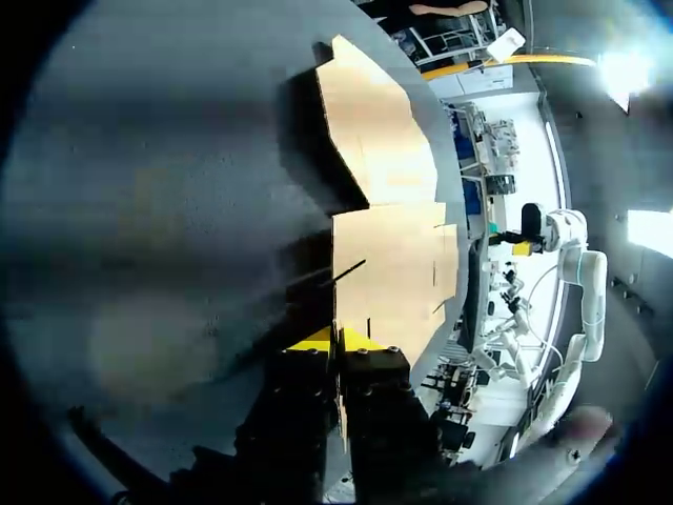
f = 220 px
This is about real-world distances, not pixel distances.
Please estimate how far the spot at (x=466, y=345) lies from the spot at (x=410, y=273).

Roughly 145.0 cm.

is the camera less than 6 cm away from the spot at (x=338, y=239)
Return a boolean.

False

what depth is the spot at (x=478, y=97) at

Roughly 291.3 cm.

